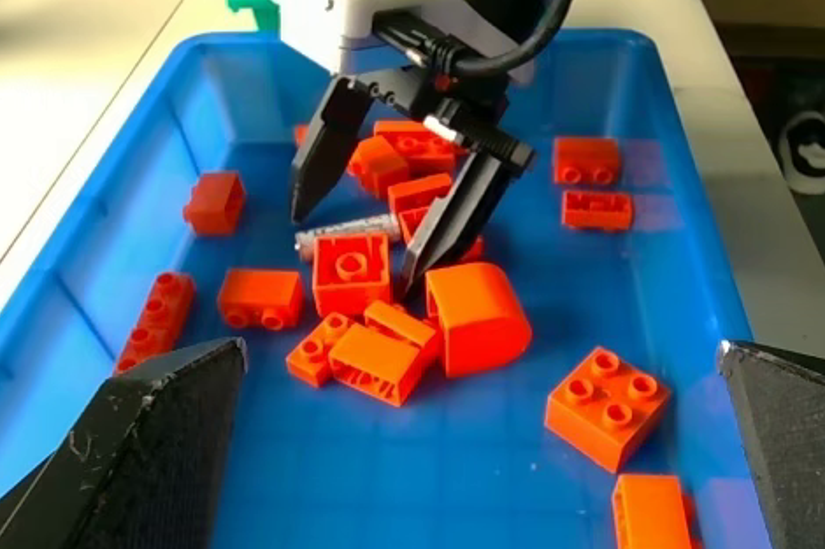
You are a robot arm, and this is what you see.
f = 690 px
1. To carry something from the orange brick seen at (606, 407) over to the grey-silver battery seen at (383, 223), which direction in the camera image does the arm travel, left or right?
left
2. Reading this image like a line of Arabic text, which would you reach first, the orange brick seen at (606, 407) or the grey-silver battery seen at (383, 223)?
the orange brick
